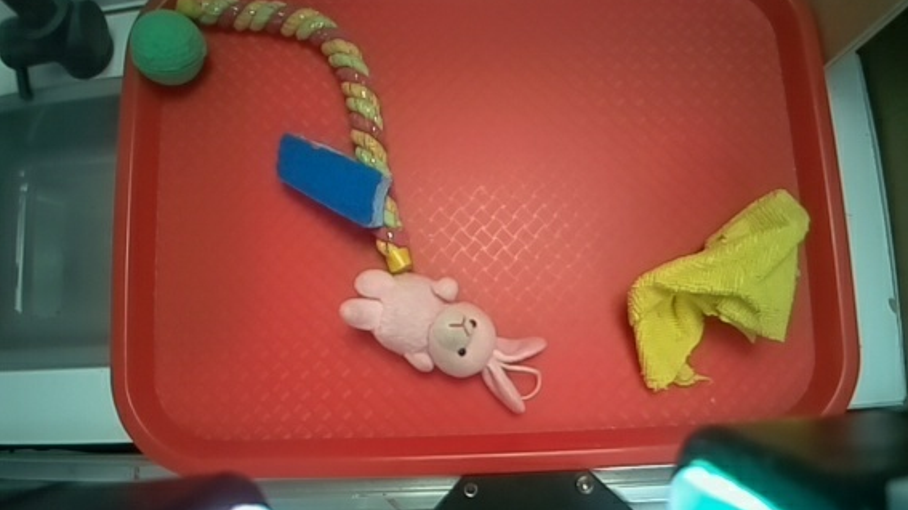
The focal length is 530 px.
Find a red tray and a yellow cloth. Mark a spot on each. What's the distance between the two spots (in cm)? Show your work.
Red tray: at (639, 121), depth ≈ 30.6 cm
Yellow cloth: at (723, 286), depth ≈ 24.7 cm
Offset in the image plane ≈ 10.3 cm
Depth offset = 30.6 - 24.7 = 5.9 cm
Distance = √(offset in the image plane² + depth offset²) = √(10.3² + 5.9²) = 11.9 cm
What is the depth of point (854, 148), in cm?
31.0
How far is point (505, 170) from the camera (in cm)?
30.1
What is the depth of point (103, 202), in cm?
30.4
